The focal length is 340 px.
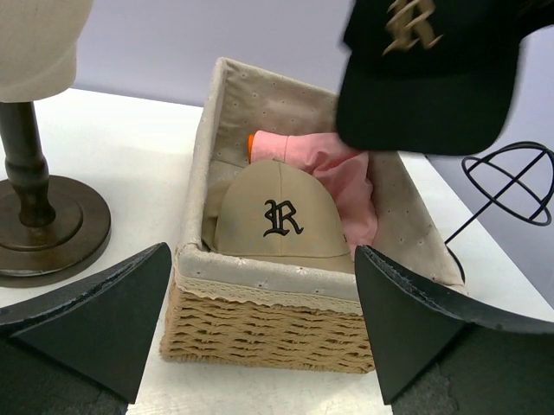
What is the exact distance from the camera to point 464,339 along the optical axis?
64 mm

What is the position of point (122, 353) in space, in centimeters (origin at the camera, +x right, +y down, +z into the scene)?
(-4.7, 4.4, 10.4)

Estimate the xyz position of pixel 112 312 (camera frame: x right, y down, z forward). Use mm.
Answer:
(-47, 29, 98)

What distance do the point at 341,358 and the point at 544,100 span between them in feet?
2.319

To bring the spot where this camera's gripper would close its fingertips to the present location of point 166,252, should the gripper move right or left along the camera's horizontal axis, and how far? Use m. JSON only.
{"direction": "left", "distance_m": 0.042}

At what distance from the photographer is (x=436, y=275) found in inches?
12.64

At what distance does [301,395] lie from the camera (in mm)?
372

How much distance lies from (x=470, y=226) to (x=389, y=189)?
0.421 m

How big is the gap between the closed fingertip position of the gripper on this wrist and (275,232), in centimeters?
21.6

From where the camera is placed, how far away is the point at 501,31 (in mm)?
264

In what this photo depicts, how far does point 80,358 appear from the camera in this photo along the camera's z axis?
8.2cm

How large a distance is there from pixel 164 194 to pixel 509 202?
29.23 inches

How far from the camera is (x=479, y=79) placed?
267mm

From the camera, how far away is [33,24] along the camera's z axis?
0.195m

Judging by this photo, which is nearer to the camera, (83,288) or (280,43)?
(83,288)

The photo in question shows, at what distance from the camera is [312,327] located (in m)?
0.322

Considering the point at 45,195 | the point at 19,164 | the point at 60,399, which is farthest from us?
the point at 45,195

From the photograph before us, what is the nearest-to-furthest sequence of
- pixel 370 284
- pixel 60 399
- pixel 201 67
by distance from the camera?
pixel 60 399, pixel 370 284, pixel 201 67

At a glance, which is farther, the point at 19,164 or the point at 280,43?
the point at 280,43

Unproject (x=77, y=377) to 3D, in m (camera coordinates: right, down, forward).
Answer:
(-0.048, 0.040, 0.081)

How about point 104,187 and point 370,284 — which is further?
point 104,187

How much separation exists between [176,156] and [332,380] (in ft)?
1.359

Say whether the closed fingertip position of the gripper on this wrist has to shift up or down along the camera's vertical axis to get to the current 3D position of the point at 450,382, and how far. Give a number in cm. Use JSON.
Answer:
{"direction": "down", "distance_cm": 1.8}

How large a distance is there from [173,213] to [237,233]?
15.2 centimetres

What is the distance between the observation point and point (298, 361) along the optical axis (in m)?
0.375

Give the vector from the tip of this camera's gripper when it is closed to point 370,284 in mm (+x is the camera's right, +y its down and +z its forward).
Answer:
(41, 10, -22)

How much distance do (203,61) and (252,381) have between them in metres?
0.552
